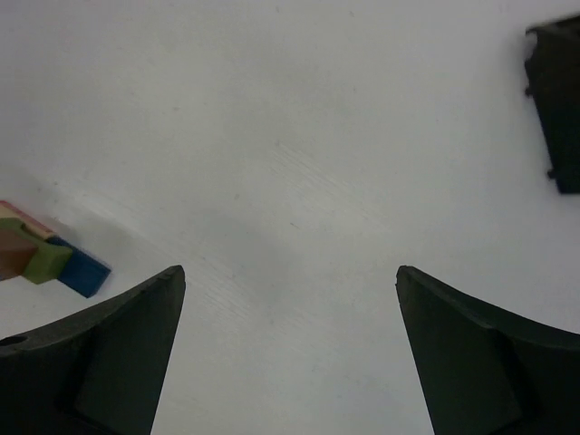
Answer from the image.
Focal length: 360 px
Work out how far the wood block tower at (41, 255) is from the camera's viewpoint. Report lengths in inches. 11.4
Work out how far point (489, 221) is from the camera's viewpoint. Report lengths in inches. 14.1
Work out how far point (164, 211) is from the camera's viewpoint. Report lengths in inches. 13.2
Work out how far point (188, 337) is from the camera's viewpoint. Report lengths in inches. 13.4
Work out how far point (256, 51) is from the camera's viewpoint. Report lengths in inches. 13.2
